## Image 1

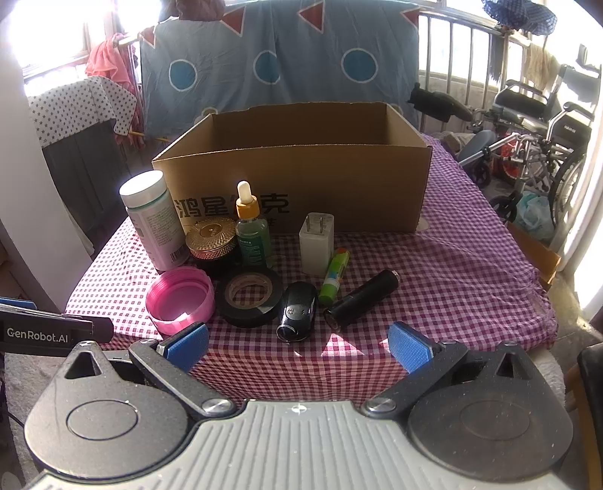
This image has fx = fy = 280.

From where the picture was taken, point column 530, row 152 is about 77.9 centimetres away.
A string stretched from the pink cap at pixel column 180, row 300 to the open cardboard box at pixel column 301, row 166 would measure 17.4 centimetres.
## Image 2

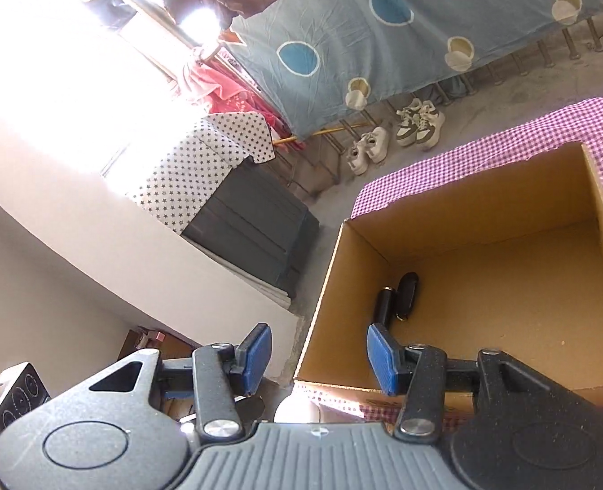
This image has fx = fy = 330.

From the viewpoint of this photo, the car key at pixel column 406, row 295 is 39.6 centimetres away.
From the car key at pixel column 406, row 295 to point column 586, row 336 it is 22.3 centimetres.
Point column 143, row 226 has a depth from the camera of 94.6 centimetres.
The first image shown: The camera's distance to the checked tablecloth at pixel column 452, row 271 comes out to 26.2 centimetres.
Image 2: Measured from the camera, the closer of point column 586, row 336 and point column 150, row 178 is point column 586, row 336.
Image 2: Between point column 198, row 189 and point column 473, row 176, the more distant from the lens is point column 198, row 189.
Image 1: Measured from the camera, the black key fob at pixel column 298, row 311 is 22.7 centimetres away.
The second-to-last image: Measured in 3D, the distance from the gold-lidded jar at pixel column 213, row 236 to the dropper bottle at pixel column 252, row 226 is 4.4 centimetres.
